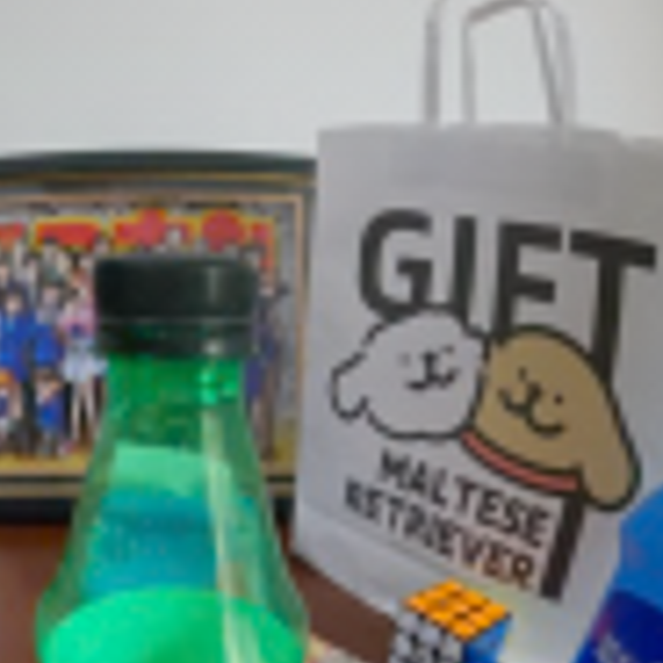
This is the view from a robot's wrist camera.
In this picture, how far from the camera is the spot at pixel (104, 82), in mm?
around 595 mm
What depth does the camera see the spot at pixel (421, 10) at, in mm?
around 676 mm
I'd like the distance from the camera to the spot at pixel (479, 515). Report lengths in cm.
around 39.9 cm
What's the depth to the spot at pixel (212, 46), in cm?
around 62.1 cm
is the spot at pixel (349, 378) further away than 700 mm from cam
no
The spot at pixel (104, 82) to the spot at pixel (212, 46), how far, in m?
around 0.119 m
